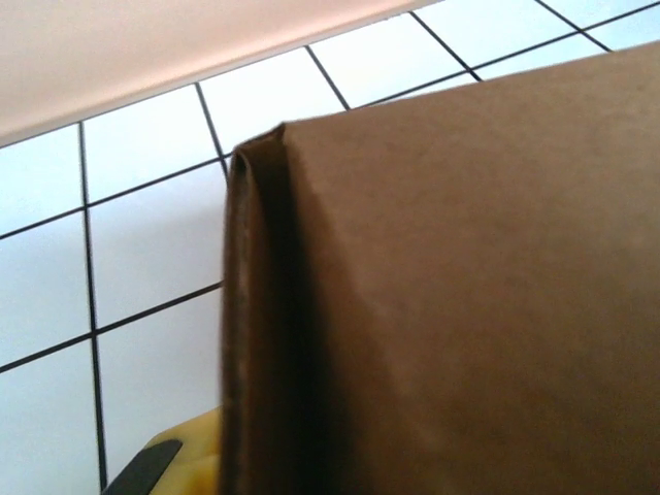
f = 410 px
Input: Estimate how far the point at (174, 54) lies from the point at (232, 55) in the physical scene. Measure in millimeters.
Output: 50
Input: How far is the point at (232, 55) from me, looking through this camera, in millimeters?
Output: 365
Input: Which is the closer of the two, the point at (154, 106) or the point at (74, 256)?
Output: point at (74, 256)
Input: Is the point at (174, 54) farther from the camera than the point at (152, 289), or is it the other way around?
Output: point at (174, 54)
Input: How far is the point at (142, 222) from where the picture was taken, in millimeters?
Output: 269
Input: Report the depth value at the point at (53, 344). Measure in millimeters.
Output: 229
